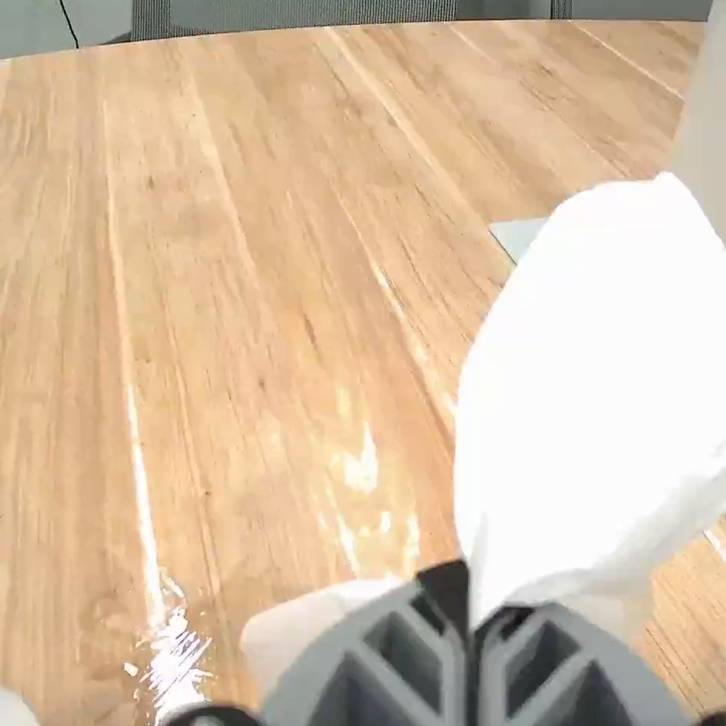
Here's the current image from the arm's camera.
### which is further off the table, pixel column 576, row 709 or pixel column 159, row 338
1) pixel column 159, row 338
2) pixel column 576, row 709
2

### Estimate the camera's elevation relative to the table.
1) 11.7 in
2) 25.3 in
1

